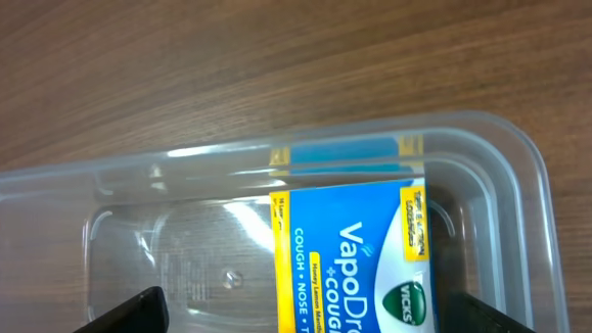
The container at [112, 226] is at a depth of 10.6 in.
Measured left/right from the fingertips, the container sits 6.5 in left.
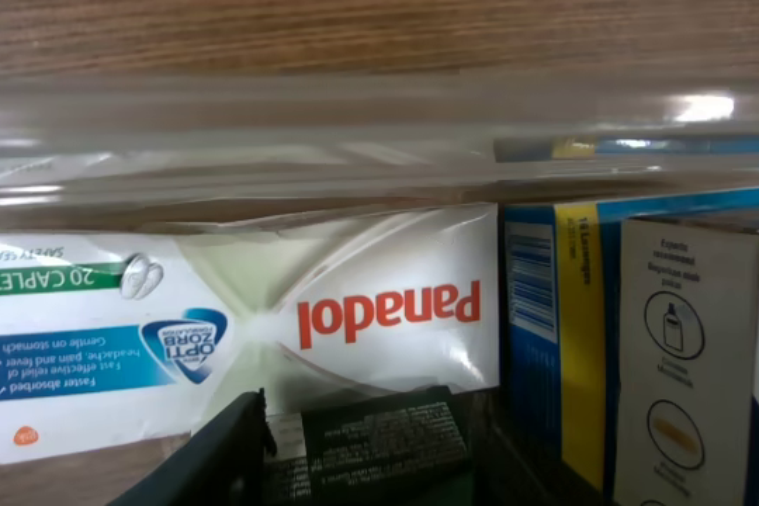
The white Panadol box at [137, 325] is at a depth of 3.9 in.
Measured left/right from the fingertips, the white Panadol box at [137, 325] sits 2.0 in left.
